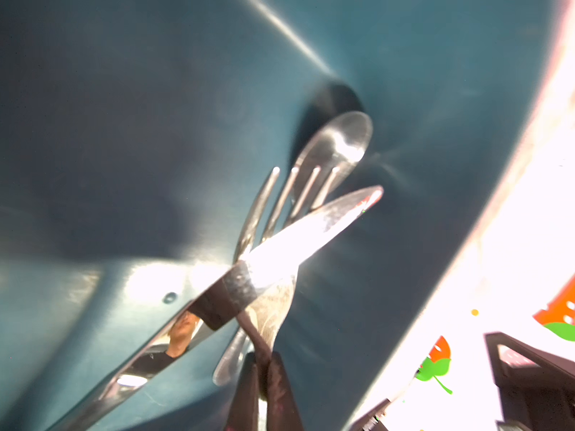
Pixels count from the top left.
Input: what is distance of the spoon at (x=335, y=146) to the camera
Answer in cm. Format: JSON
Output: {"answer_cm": 11.7}
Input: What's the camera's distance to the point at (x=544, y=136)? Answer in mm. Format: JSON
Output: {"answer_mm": 407}
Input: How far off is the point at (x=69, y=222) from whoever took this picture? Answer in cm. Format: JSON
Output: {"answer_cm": 6.7}
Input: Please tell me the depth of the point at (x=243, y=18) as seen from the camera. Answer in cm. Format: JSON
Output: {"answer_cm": 7.6}
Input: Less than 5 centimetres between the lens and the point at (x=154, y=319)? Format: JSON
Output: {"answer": false}
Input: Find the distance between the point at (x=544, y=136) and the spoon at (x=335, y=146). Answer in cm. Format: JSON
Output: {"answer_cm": 46.7}
